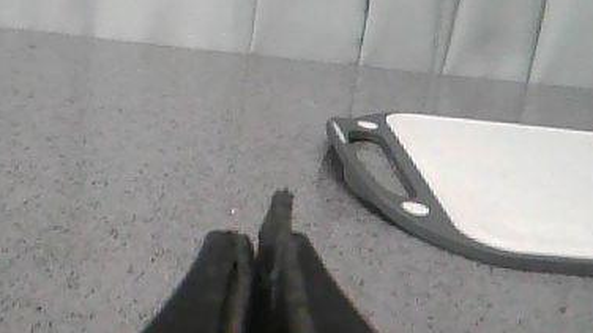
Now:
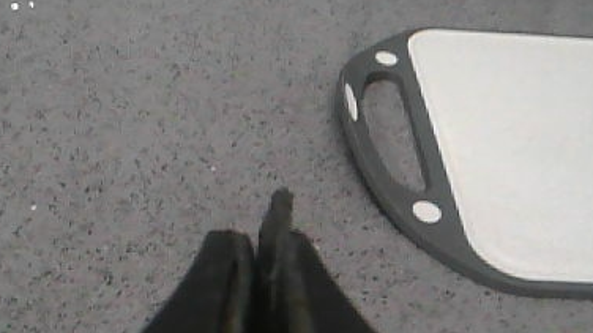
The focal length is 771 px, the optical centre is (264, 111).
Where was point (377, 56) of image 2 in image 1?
[359, 122]
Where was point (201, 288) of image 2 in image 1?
on the gripper
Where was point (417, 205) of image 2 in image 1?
[405, 203]
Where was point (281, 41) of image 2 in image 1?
[270, 115]
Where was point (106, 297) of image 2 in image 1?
[111, 244]
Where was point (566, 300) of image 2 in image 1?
[554, 274]
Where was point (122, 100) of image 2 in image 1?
[124, 136]
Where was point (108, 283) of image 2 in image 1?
[112, 236]
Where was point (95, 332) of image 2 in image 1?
[101, 264]
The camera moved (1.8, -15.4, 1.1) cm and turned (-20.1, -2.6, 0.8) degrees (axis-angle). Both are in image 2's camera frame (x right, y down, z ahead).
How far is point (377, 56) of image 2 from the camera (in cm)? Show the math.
Same point in image 1: (359, 122)
Lens distortion: small
Corrected for the turn = (359, 122) rotated by (20.1, 2.6, -0.8) degrees = (400, -161)
Shift in y = -161 − 56 = -217 px
Pixels from centre = -161 − 111 = -272 px
Depth = (focal length × move down − pixels from centre × move ahead) ÷ shift = (771 × (-15.4) − (-272) × 1.1) ÷ (-217) = (-11873.4 − (-299.2)) ÷ (-217) = -11574.2 ÷ (-217) = 53.3 cm
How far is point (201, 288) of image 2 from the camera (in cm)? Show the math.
Same point in image 1: it moves with the camera, so can't triangulate
Estimated depth ≈ 10.3 cm
